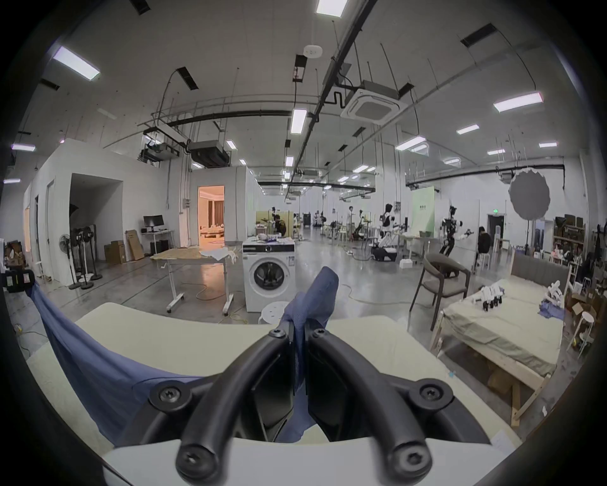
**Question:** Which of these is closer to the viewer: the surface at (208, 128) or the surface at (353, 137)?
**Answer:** The surface at (208, 128)

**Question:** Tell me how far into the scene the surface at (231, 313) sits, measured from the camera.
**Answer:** 6.5 feet

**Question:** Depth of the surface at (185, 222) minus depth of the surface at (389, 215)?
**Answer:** 4.5 feet

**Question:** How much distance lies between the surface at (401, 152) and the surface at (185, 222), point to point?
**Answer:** 30.1 feet

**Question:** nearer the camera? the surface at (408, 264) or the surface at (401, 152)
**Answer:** The surface at (408, 264)

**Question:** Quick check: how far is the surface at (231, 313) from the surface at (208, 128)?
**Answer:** 26.2 feet

